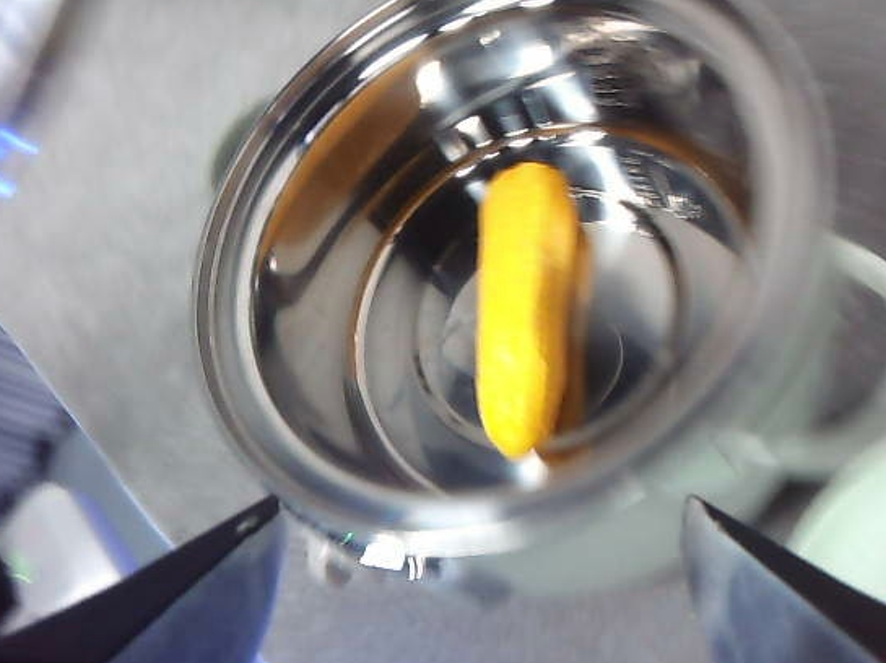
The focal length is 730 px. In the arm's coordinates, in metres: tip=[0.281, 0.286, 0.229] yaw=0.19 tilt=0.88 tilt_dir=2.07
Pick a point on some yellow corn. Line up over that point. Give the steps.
Yellow corn: pixel (524, 327)
Going straight down, the gripper lands at: (650, 643)
Offset right in the picture ≈ -0.027 m
Offset up in the picture ≈ 0.110 m
Picture right, in the arm's axes = (cos(yaw), sin(yaw)) = (cos(0.19), sin(0.19)) = (0.982, 0.189)
Picture up, in the arm's axes = (-sin(yaw), cos(yaw)) = (-0.189, 0.982)
Move = offset right * picture right + offset up * picture up = -0.027 * (0.982, 0.189) + 0.110 * (-0.189, 0.982) = (-0.047, 0.103) m
Target = tip + move = (0.281, 0.286) + (-0.047, 0.103) = (0.234, 0.389) m
Length of the move = sqrt((-0.047)^2 + 0.103^2) = 0.113 m
Lined up before the move (within 0.02 m)? 0.113 >= 0.02, so no
